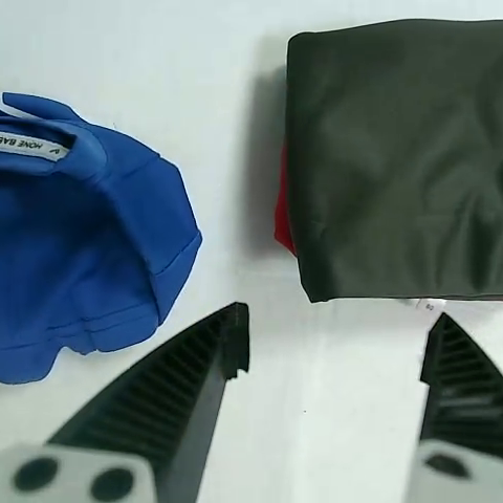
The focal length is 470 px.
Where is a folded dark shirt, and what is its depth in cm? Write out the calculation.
Location: (432, 157)
Edges: (441, 20), (443, 297)
Size in pixels = sqrt((443 - 441)^2 + (297 - 20)^2) = 277 px
Physical size ≈ 15.1 cm
Depth = focal length * physical size / size in pixels = 470 * 15.1 / 277 = 25.6 cm
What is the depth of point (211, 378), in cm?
10.6
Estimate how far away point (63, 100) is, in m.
0.283
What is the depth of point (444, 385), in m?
0.097
